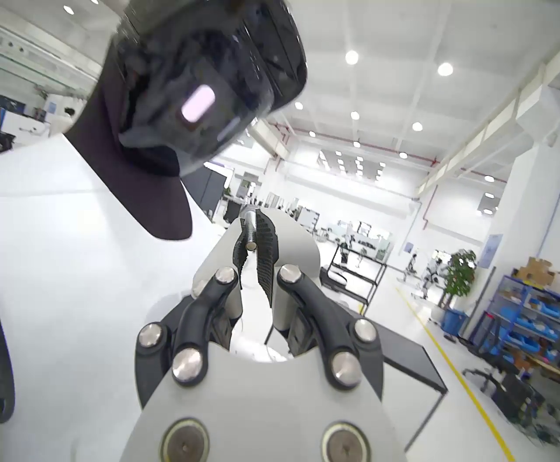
Depth to the point at column 269, row 404, please.
A. 0.05 m
B. 0.02 m
A
Please report the distance between the lens and the point at column 411, row 348.
A. 1.64 m
B. 0.99 m
B
Looking at this photo, is the point at column 406, row 294 or the point at column 321, row 160 farther from where the picture was taken?
A. the point at column 406, row 294
B. the point at column 321, row 160
B
Compute the depth of the point at column 115, row 371 in camera coordinates.
A. 0.11 m
B. 0.07 m
C. 0.05 m
D. 0.18 m
D
Compare the depth of the point at column 382, row 183 and the point at column 455, row 297; which is closer to the camera?
A. the point at column 455, row 297
B. the point at column 382, row 183
A
The point at column 269, row 404 to the point at column 382, row 183, how far?
A. 14.73 m
B. 4.53 m
C. 8.17 m
D. 2.52 m
C
